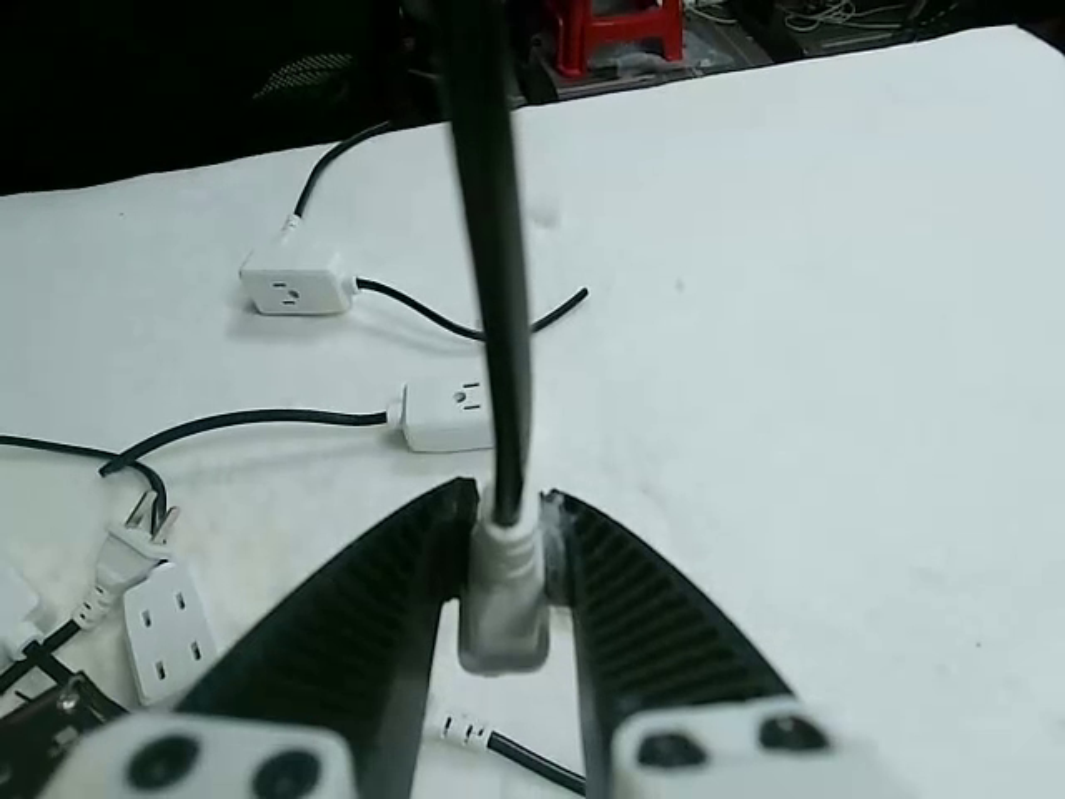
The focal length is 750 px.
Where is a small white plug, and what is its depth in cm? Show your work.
Position in the image: (441, 415)
Edges: (438, 379), (442, 452)
Size in the image = √((442 − 438)² + (452 − 379)²) = 73 px
Actual size ≈ 3.1 cm
Distance from the camera = focal length × actual size ÷ size in the image = 750 × 3.1 ÷ 73 = 31.8 cm
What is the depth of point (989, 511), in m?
0.289
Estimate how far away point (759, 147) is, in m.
0.449
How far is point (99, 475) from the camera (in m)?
0.330
